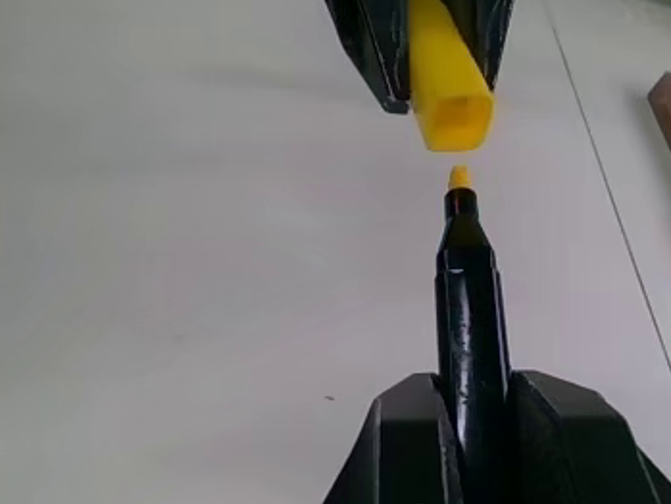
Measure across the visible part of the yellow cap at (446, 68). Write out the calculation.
True span ≈ 1.0 cm
Endpoints: (409, 70), (477, 67)
Span in the image = √((477 − 409)² + (70 − 67)²) = 68 px
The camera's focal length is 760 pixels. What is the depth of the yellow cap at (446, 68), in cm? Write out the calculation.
Distance = focal length × true span ÷ span in the image = 760 × 1.0 ÷ 68 = 11.2 cm
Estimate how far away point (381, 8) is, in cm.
11.8
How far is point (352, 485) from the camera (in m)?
0.071
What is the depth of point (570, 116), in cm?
37.5
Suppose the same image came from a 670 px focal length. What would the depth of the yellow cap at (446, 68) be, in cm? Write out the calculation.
Distance = focal length × true span ÷ span in the image = 670 × 1.0 ÷ 68 = 9.9 cm
